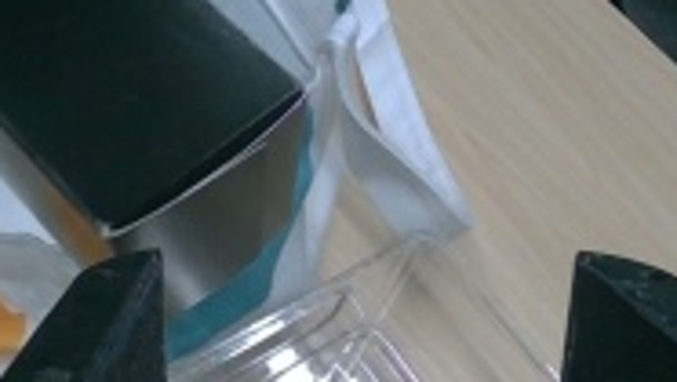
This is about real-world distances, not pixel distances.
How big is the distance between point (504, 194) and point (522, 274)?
47mm

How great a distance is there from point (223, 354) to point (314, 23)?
0.131 m

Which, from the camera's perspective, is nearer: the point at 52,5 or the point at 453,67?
the point at 52,5

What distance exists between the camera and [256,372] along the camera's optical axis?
32.0 centimetres

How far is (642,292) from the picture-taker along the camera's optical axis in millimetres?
88

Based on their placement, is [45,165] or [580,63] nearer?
[45,165]

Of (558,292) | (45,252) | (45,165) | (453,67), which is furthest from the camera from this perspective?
(453,67)

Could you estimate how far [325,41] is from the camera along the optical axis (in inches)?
10.51

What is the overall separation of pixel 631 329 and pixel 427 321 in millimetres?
278

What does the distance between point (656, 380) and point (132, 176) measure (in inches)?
3.61

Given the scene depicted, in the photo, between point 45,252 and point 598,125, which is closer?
point 45,252

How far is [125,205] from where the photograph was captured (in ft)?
0.444

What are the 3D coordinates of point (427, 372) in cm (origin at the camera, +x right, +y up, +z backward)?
(3.9, -8.0, -34.4)

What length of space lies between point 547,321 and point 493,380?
4.6 cm

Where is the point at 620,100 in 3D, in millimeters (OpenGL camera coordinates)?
(166, 53, -482)

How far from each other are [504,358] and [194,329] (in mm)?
164

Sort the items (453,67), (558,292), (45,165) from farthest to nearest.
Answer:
1. (453,67)
2. (558,292)
3. (45,165)

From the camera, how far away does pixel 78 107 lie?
0.467 ft

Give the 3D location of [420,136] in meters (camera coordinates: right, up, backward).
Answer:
(0.041, 0.027, -0.412)

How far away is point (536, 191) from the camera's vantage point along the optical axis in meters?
0.423

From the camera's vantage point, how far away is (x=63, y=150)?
139 mm

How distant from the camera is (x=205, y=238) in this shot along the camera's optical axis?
0.155 m

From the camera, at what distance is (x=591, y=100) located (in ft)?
1.558
